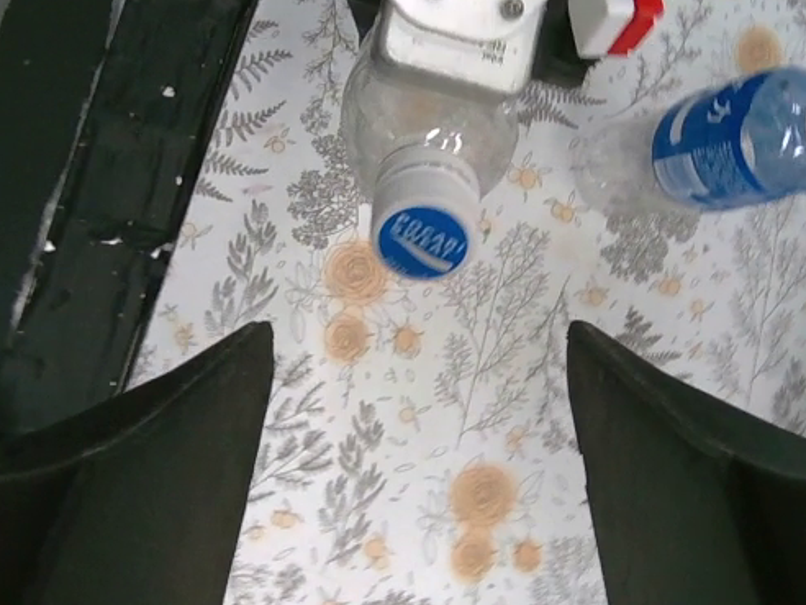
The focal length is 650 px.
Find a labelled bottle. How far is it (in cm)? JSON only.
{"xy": [769, 136], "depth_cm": 26.9}
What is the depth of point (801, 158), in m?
0.264
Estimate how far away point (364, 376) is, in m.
0.409
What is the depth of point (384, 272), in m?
0.409
